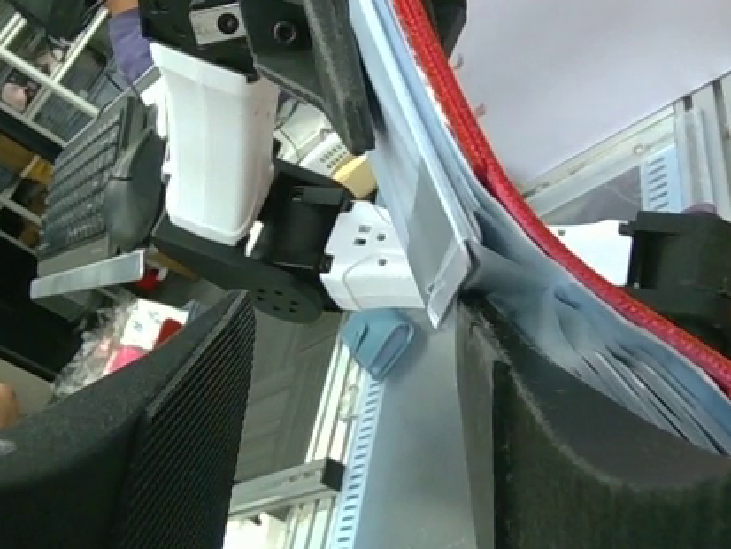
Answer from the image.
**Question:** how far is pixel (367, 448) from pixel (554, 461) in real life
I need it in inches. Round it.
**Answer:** 30

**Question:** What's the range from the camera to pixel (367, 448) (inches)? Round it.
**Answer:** 32

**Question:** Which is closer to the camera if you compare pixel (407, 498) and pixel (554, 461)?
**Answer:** pixel (554, 461)

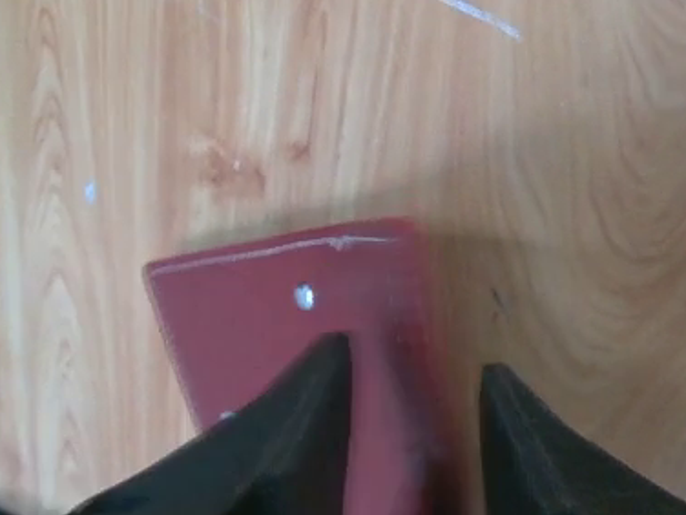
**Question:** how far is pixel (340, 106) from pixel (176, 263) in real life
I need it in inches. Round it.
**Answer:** 3

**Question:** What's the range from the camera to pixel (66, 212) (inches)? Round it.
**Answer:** 12

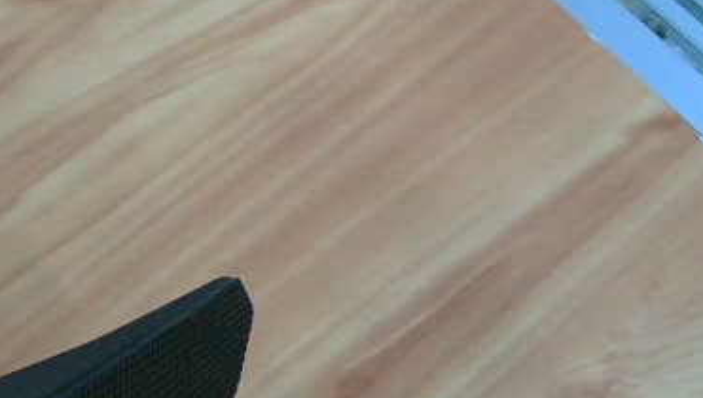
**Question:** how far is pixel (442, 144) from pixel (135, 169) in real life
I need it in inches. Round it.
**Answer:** 4

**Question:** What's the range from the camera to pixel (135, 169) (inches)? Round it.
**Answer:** 11

